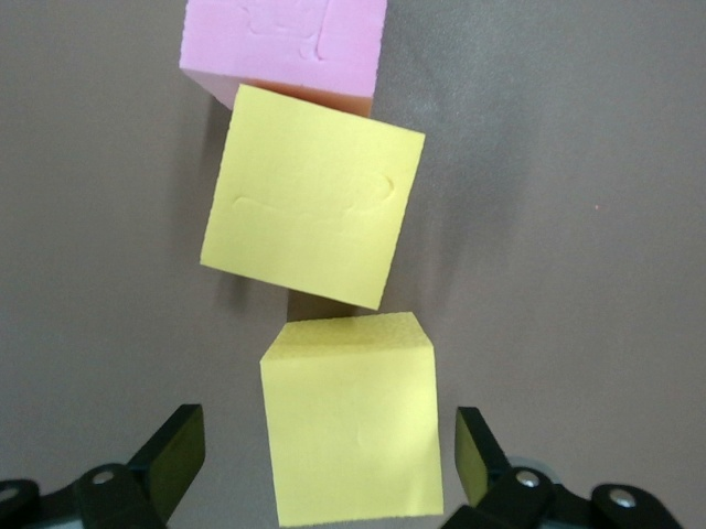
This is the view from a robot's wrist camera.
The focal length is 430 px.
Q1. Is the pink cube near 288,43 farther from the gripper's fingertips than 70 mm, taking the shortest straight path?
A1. Yes.

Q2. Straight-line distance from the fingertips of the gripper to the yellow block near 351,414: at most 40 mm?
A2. Yes.

